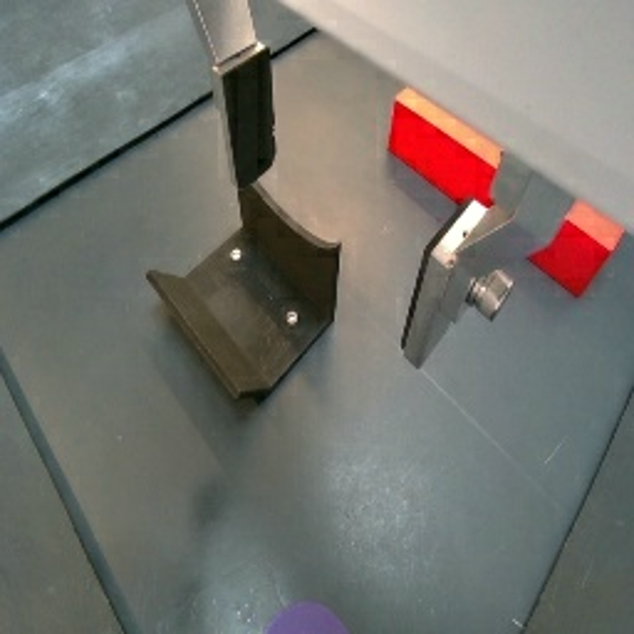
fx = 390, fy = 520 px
Operator: For this image, determine the depth of the dark grey notched fixture located at [248, 310].
Options: 34.0 centimeters | 19.9 centimeters | 58.1 centimeters
Robot: 34.0 centimeters
Operator: For this image, determine the depth of the spot at [231, 521].
Options: 40.2 centimeters | 27.1 centimeters
Robot: 27.1 centimeters
Operator: For this image, determine the depth of the red board located at [447, 144].
Options: 21.2 centimeters | 38.8 centimeters | 11.6 centimeters | 6.3 centimeters
Robot: 38.8 centimeters
Operator: For this image, determine the depth of the spot at [345, 422].
Options: 50.9 centimeters | 30.4 centimeters | 18.2 centimeters | 10.9 centimeters
Robot: 30.4 centimeters
Operator: For this image, determine the depth of the spot at [380, 246].
Options: 38.4 centimeters | 22.2 centimeters
Robot: 38.4 centimeters
Operator: For this image, determine the depth of the spot at [295, 484].
Options: 28.3 centimeters | 39.9 centimeters | 56.4 centimeters
Robot: 28.3 centimeters
Operator: distance from camera to the spot at [573, 494]?
Options: 28.1 centimeters | 15.1 centimeters
Robot: 28.1 centimeters
Operator: From this vantage point, how far off is the spot at [167, 243]?
Options: 19.6 centimeters | 38.2 centimeters
Robot: 38.2 centimeters
